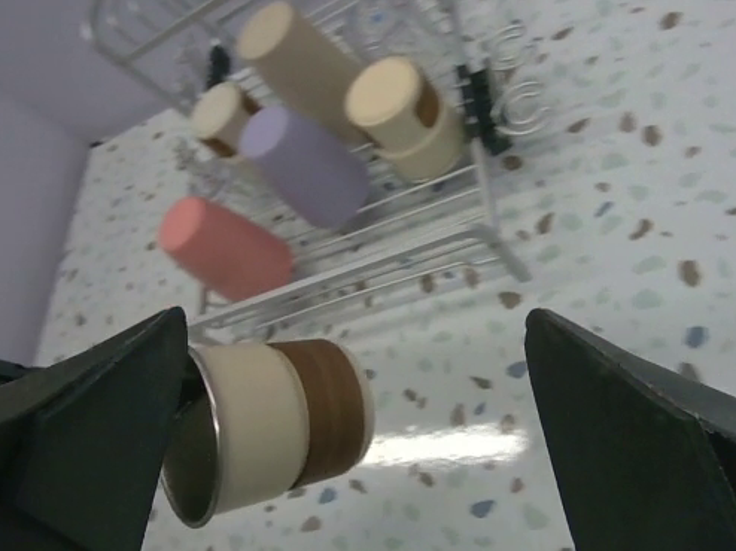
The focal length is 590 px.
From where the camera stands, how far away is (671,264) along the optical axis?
1.356ft

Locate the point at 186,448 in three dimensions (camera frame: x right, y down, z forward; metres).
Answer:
(-0.080, 0.077, 0.260)

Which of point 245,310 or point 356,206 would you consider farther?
point 356,206

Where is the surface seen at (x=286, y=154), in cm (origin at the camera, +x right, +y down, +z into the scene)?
(-6.5, -9.7, 46.4)

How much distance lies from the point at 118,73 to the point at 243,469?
0.782 metres

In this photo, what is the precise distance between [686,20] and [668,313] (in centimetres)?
25.5

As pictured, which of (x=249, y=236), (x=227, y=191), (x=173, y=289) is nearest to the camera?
(x=249, y=236)

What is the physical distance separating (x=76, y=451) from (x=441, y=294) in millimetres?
425

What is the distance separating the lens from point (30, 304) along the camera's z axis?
0.857 m

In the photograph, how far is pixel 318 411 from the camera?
0.254m

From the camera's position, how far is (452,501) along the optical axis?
0.434 m

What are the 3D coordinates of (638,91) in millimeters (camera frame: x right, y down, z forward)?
(222, -151, 476)

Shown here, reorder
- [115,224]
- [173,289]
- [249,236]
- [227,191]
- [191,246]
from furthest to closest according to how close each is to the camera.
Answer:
[115,224], [173,289], [227,191], [249,236], [191,246]

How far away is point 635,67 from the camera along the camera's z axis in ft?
1.590

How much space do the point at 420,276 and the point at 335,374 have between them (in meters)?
0.264

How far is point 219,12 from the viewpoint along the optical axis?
715 mm

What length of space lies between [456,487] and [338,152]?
0.283 meters

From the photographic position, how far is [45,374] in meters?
0.101

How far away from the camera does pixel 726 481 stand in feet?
0.223

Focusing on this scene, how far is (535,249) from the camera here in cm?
47.3

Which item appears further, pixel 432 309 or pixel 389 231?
pixel 389 231

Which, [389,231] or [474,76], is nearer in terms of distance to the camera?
[474,76]

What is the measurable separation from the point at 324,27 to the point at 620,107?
16.22 inches
